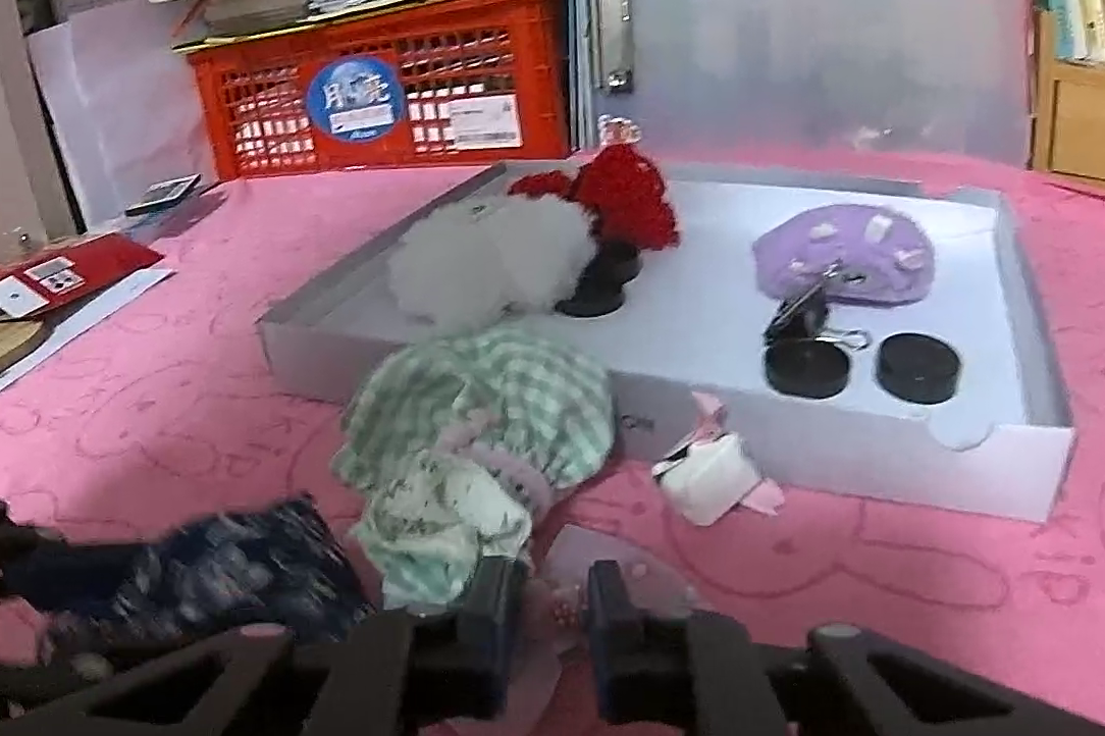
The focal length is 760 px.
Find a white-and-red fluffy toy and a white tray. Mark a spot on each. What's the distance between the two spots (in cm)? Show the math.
White-and-red fluffy toy: at (526, 246), depth ≈ 33.7 cm
White tray: at (1045, 356), depth ≈ 22.2 cm
Offset in the image plane ≈ 18.9 cm
Depth offset = 33.7 − 22.2 = 11.5 cm
Straight-line distance = √(offset in the image plane² + depth offset²) = √(18.9² + 11.5²) = 22.1 cm
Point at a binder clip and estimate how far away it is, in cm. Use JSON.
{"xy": [812, 320], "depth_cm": 29.1}
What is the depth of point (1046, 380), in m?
0.216
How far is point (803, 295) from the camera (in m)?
0.303
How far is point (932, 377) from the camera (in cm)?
24.9
